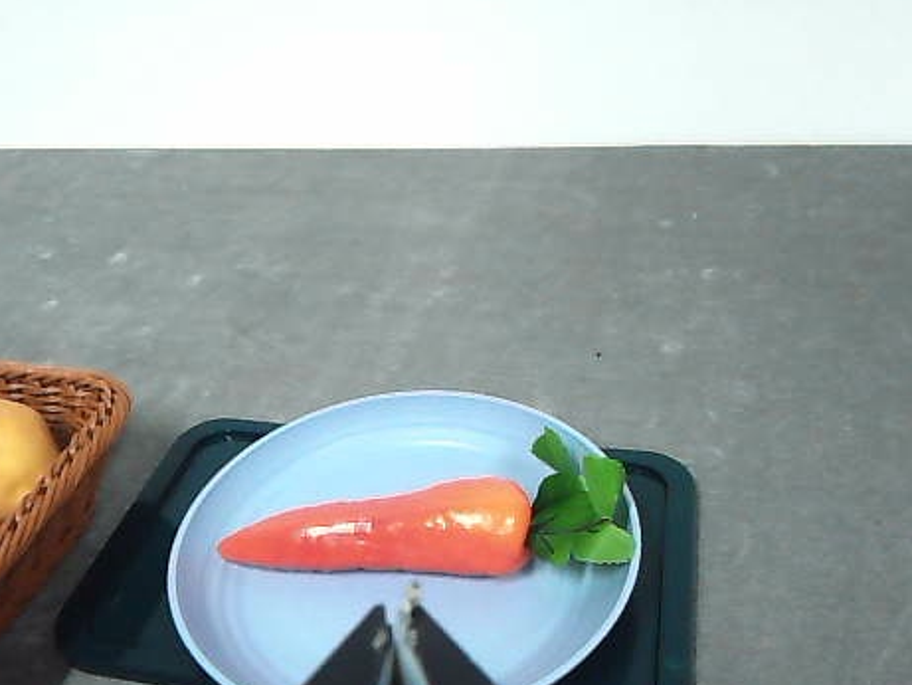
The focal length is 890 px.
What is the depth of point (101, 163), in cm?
82.8
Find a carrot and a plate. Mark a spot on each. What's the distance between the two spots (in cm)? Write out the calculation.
Carrot: at (461, 527), depth ≈ 36.4 cm
Plate: at (258, 628), depth ≈ 37.6 cm
Difference across the image ≈ 9.6 cm
Depth difference = 37.6 - 36.4 = 1.2 cm
Straight-line distance = √(difference across the image² + depth difference²) = √(9.6² + 1.2²) = 9.7 cm
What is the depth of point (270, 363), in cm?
54.5
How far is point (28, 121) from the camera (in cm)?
85.3
